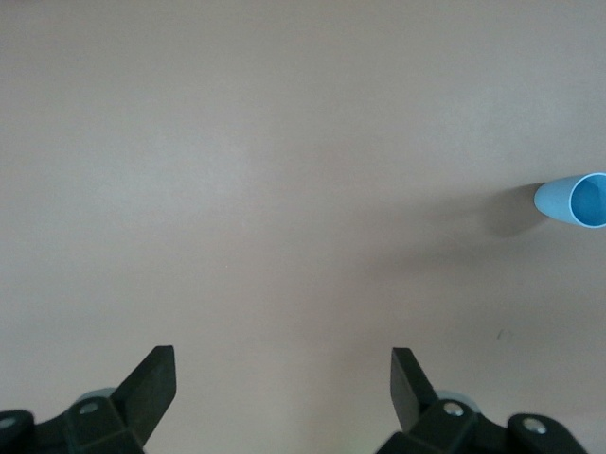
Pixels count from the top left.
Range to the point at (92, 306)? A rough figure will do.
The range from the camera to the point at (92, 306) is 26 in.

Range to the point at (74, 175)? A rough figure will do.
The range from the camera to the point at (74, 175) is 24 in.

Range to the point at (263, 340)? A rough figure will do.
The range from the camera to the point at (263, 340) is 26 in.

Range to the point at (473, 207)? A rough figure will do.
The range from the camera to the point at (473, 207) is 24 in.

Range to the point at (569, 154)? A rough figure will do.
The range from the camera to the point at (569, 154) is 24 in.

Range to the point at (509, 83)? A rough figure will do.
The range from the camera to the point at (509, 83) is 23 in.

